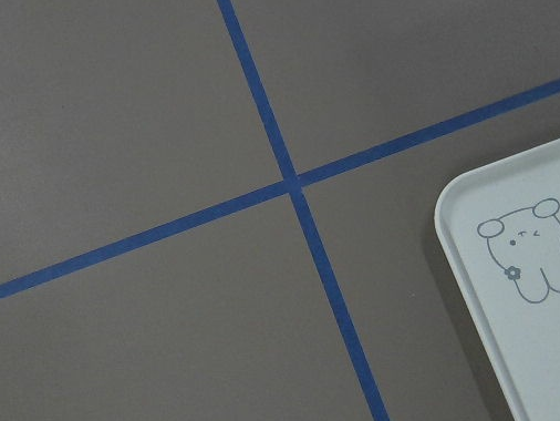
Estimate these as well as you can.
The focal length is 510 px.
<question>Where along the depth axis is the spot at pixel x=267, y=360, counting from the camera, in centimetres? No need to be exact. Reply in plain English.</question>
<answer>36 centimetres or so.</answer>
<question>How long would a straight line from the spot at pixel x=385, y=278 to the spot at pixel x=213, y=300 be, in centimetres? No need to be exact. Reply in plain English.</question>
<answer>Close to 12 centimetres.</answer>
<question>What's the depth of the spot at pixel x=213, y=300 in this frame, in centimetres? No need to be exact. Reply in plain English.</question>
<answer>It's roughly 36 centimetres from the lens.</answer>
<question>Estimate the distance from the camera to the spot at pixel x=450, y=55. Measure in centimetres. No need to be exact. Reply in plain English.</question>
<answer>Estimated at 38 centimetres.</answer>
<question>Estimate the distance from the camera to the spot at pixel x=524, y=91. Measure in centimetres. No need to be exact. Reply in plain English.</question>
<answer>I'd say 37 centimetres.</answer>
